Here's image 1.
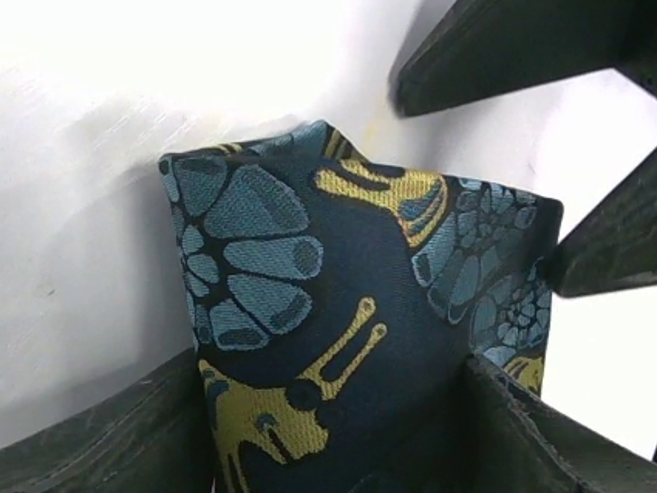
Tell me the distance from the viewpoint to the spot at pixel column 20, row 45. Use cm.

12.7 cm

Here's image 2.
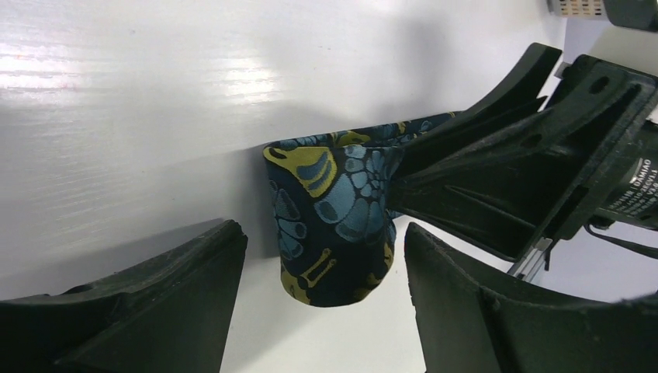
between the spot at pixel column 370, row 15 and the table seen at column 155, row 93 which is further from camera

The spot at pixel column 370, row 15

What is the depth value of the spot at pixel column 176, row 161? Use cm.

13.3 cm

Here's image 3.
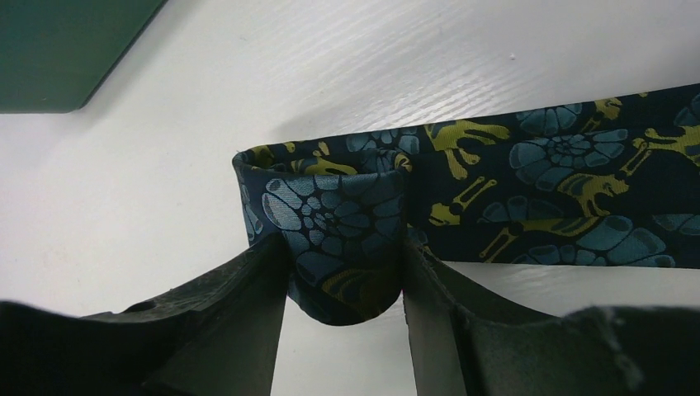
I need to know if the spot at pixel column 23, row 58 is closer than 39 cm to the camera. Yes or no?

Yes

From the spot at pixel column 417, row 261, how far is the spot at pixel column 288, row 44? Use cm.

13.9 cm

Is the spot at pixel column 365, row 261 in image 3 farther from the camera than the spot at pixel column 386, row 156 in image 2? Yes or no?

No

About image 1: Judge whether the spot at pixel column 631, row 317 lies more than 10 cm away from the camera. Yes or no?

Yes

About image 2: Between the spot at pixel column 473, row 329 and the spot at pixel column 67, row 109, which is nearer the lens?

The spot at pixel column 473, row 329

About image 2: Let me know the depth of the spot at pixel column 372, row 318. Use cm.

25.5 cm

